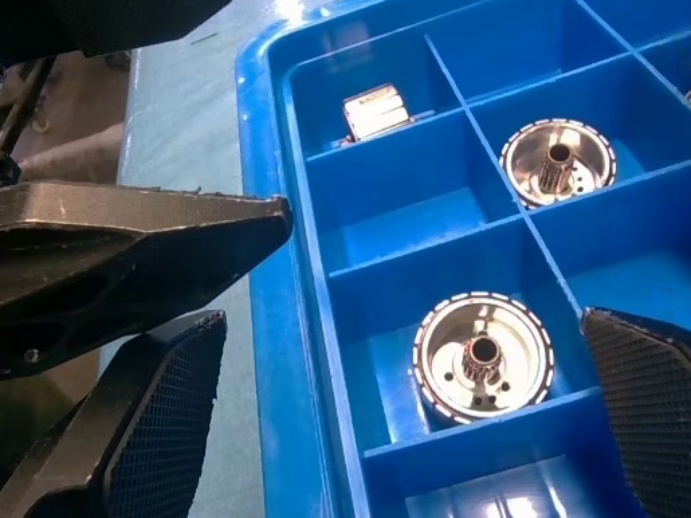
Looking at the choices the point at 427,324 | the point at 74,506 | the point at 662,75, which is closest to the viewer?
the point at 74,506

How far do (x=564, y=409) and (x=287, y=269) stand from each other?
7.1 centimetres

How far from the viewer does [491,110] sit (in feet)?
0.57

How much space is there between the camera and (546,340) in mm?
138

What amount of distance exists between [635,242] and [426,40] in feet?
0.34

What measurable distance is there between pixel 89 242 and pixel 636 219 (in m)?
0.14

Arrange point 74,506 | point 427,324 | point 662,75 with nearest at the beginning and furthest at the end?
point 74,506 → point 427,324 → point 662,75

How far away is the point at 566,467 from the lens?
13.8 centimetres

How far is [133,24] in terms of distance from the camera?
105 mm

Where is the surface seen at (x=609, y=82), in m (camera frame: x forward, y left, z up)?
(0.175, -0.087, 0.058)

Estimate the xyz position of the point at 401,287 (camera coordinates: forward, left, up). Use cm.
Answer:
(15.5, -1.6, -0.9)

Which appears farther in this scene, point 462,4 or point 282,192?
point 462,4

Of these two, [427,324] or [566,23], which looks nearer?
[427,324]

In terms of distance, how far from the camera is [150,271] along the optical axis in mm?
72

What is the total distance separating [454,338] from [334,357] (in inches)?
1.52

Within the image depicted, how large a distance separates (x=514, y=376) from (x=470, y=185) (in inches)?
3.17

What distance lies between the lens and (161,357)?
0.08m

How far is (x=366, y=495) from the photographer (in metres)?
0.10

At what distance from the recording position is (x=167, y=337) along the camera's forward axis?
0.08 meters

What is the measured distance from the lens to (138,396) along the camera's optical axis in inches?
2.68

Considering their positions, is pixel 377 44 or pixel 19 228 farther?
pixel 377 44

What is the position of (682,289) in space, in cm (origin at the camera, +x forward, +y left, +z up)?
(15.8, -10.1, -0.9)

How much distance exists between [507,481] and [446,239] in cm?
6.6
